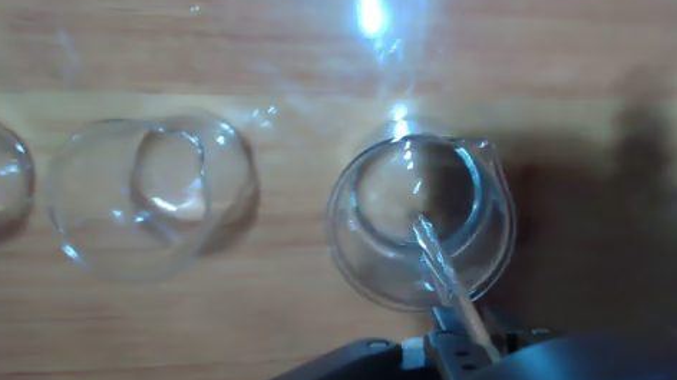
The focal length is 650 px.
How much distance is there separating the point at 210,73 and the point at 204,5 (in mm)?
41

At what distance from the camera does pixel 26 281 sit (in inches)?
17.18

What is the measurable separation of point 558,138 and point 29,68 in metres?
0.327

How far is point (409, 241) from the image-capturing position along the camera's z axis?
40.1 cm

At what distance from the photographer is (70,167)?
41.7 centimetres

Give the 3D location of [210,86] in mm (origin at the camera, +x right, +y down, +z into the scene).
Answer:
(-79, -63, 400)

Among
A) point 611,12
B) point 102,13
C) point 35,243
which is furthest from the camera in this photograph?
point 35,243

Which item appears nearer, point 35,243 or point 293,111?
point 293,111

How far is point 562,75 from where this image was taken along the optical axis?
0.380m

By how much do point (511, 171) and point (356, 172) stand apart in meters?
0.095

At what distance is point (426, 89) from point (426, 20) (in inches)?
1.60

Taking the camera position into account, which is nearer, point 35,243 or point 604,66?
point 604,66

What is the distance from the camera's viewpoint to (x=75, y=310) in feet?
1.436

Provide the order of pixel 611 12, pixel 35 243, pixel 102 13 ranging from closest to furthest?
pixel 611 12 < pixel 102 13 < pixel 35 243

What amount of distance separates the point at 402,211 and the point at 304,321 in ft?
0.325

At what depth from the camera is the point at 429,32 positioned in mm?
383

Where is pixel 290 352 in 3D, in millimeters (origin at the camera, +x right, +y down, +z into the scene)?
(-31, 106, 431)

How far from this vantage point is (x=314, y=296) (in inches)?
16.57

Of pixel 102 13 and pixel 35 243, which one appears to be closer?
pixel 102 13

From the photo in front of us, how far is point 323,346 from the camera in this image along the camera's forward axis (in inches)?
16.84

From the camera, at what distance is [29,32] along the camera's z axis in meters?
0.402

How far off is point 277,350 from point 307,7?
0.722 ft

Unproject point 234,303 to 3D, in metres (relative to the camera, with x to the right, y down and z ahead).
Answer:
(-0.068, 0.074, 0.427)
